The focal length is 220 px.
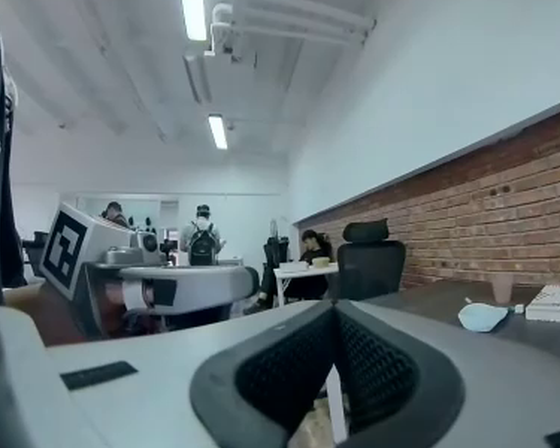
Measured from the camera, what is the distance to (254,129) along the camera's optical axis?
4.219 meters

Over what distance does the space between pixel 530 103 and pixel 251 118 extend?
3.987m

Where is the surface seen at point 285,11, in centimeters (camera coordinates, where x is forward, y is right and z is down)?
(141.7, -5.9, -174.9)

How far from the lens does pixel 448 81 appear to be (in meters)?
0.772

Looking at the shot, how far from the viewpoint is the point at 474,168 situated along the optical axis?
83.3cm

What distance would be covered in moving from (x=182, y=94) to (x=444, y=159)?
4.082m

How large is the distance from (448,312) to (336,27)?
2.231 m

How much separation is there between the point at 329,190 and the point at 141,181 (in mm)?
4549

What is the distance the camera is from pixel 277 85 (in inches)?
116.45

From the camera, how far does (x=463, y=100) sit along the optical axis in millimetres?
712

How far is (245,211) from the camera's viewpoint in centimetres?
513.3

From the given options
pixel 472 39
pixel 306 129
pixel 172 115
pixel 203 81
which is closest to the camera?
pixel 472 39

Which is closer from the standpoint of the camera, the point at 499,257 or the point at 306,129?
the point at 499,257

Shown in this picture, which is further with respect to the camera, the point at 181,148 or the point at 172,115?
the point at 181,148

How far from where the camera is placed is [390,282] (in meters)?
1.264

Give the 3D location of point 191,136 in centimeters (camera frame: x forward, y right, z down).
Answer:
(511.6, -214.5, -197.8)

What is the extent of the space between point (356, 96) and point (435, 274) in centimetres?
170.0

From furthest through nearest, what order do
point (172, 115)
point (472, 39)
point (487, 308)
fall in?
point (172, 115) > point (472, 39) > point (487, 308)

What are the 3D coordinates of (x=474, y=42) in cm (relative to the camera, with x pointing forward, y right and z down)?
(56.4, 83.6, -82.1)

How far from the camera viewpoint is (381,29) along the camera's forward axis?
1.268m

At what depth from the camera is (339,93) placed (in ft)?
7.219

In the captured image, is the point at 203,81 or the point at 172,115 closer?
the point at 203,81

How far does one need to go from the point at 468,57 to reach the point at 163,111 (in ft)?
15.867
